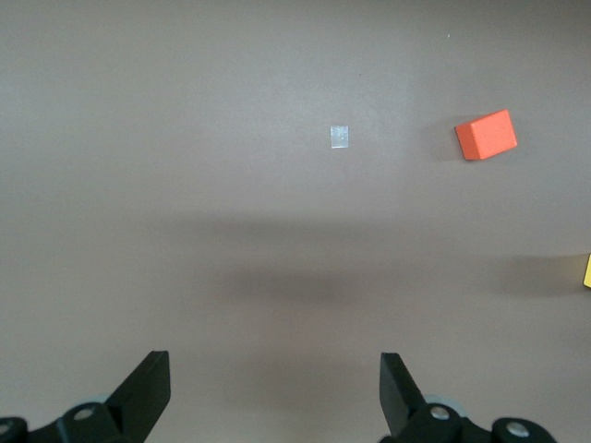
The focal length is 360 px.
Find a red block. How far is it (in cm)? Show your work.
Position in the image: (487, 136)
Edge pixels: (481, 117), (493, 155)
Apparent size = sqrt((493 - 481)^2 + (155 - 117)^2) = 40 px
Actual size: about 5.1 cm
Distance = focal length * actual size / apparent size = 360 * 5.1 / 40 = 45.9 cm
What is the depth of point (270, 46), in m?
0.479
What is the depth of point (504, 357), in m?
0.558
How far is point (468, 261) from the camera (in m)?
0.530
